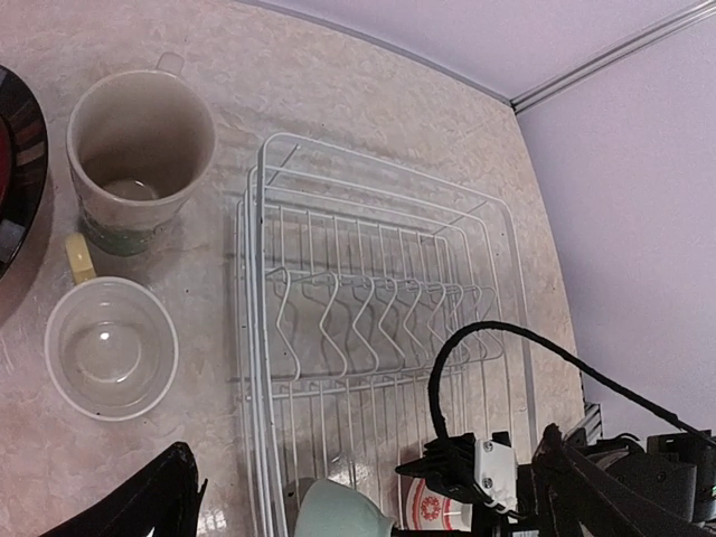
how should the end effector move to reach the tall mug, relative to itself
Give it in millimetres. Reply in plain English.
The arm brings its fingertips to the tall mug by translating the gripper 153 millimetres to the left, 71 millimetres up and 193 millimetres forward.
